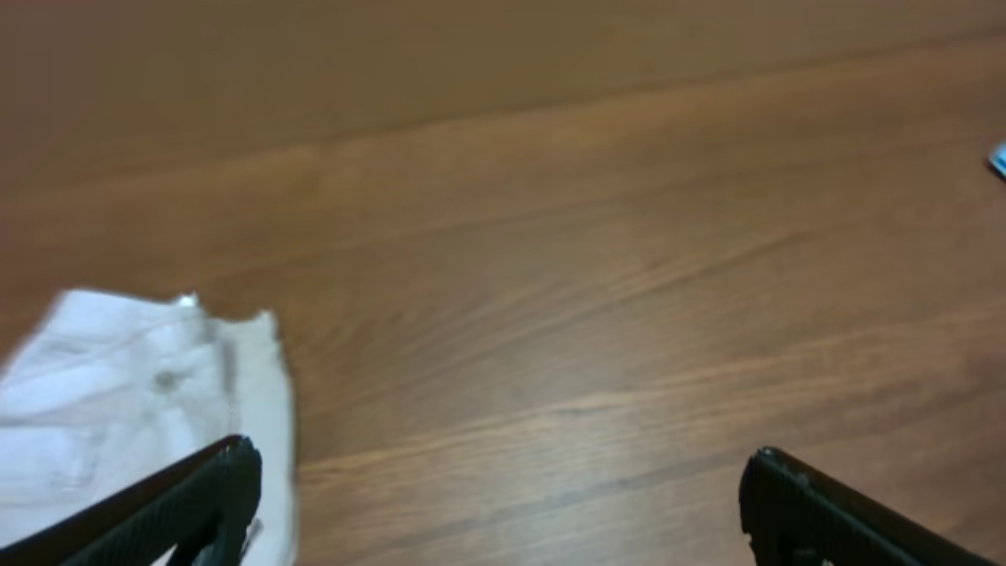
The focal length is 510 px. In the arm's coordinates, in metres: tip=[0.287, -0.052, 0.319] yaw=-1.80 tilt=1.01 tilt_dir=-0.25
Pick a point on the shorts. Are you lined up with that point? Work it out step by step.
Shorts: at (128, 400)
Going straight down, the gripper lands: below the image
Gap right in the image ≈ -0.278 m
Gap up in the image ≈ 0.107 m
Image right, in the arm's axes = (cos(yaw), sin(yaw)) = (cos(-1.80), sin(-1.80)) = (-0.227, -0.974)
Image up, in the arm's axes = (-sin(yaw), cos(yaw)) = (0.974, -0.227)
Move = gap right × image right + gap up × image up = -0.278 × (-0.227, -0.974) + 0.107 × (0.974, -0.227) = (0.167, 0.246) m
Goal = tip + move = (0.287, -0.052) + (0.167, 0.246) = (0.454, 0.194) m
Length of the move = √(0.167² + 0.246²) = 0.297 m
Lined up (within 0.02 m)? 0.297 ≥ 0.02, so no
